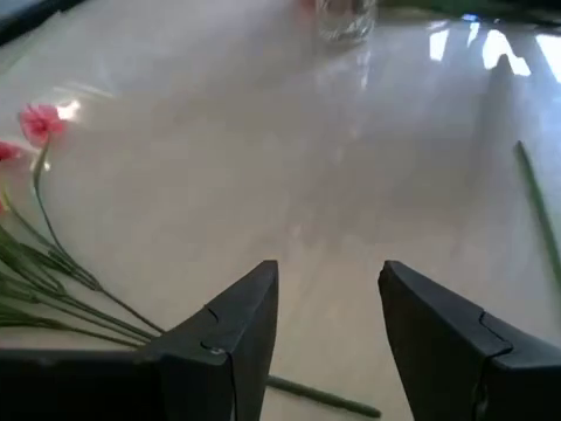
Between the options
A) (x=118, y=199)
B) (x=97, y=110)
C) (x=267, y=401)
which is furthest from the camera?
(x=97, y=110)

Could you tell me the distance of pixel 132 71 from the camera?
392 mm

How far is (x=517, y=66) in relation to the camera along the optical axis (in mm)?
360

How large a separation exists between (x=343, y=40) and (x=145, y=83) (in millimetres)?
204

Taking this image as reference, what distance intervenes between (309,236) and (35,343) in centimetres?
17.1

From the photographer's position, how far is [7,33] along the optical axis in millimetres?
459

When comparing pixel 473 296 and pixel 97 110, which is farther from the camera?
pixel 97 110

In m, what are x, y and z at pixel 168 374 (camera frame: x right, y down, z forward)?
(-0.010, 0.015, 0.035)

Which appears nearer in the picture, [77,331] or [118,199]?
[77,331]

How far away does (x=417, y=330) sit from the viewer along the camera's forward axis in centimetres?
7.5

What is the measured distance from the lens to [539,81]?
0.34 metres

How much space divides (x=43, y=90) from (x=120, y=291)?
0.869 ft

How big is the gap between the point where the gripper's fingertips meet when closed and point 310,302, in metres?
0.12

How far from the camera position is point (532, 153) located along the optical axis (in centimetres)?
28.5

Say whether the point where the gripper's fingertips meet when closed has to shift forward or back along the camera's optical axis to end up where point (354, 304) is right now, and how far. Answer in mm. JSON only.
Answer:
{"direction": "forward", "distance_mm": 108}

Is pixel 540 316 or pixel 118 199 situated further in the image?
pixel 118 199

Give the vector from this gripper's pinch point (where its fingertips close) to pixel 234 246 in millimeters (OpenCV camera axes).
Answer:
(-42, 3, 138)

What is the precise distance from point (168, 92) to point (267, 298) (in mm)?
324

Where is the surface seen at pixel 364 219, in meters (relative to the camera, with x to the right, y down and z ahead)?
(0.056, 0.006, 0.256)

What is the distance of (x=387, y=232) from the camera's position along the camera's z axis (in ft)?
0.81

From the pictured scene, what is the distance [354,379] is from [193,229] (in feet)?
0.45

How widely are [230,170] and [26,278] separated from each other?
0.15 meters

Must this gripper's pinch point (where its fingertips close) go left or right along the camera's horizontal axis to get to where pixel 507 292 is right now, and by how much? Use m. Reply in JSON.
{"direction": "right", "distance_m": 0.120}

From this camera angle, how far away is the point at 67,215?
0.27m

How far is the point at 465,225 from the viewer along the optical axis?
0.812 ft

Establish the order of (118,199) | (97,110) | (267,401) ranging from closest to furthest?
(267,401), (118,199), (97,110)

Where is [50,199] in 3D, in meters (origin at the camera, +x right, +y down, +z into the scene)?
(-0.171, -0.008, 0.281)
